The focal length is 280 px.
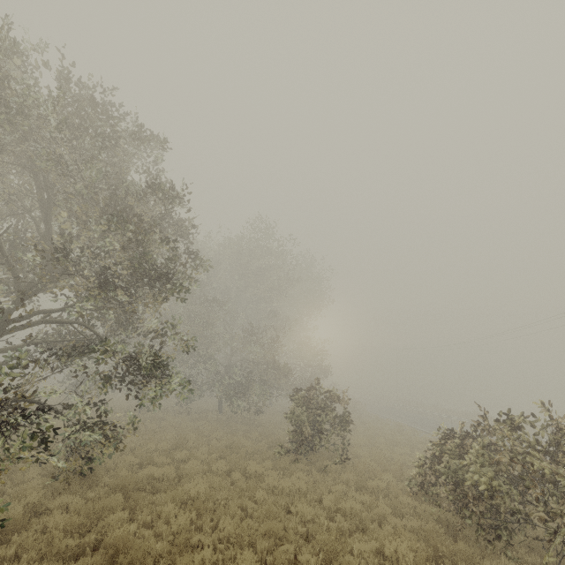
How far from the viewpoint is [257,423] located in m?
21.9

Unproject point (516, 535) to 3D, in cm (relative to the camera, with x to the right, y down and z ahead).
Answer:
(623, 672, 750)

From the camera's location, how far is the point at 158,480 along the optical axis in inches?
381

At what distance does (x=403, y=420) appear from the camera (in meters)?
31.8

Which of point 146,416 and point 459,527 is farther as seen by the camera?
point 146,416

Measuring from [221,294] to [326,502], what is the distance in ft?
60.3

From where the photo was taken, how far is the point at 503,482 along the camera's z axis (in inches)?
286

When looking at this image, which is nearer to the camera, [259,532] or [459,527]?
[259,532]

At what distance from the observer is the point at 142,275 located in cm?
771

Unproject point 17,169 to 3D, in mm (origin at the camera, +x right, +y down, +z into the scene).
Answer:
(-8672, -3679, 9234)

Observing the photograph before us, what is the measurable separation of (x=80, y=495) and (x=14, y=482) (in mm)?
2188

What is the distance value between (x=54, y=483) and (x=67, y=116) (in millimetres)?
10585

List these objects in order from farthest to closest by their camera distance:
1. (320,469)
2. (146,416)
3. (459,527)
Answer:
(146,416), (320,469), (459,527)

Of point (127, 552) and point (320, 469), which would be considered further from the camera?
point (320, 469)

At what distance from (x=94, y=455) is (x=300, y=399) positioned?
8480mm

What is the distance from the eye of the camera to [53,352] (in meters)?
6.61

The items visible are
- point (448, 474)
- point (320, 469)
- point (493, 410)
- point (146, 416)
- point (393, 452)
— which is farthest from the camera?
point (493, 410)

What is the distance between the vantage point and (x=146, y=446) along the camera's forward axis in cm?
1274

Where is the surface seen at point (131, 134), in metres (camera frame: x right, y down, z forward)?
(-4.54, -4.43, 8.47)

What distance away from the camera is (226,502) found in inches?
332

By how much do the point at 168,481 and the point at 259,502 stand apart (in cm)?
337

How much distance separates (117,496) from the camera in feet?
25.0
